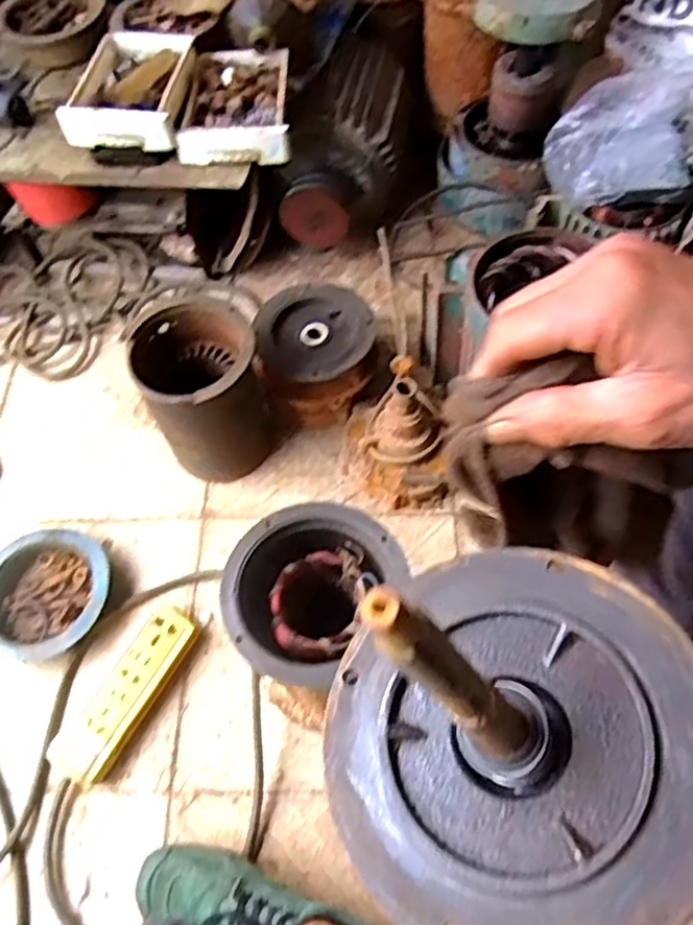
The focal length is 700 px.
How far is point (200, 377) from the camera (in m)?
0.768
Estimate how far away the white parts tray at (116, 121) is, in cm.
85.4
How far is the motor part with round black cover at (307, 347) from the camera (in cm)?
86.3
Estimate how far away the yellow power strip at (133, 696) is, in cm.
74.2
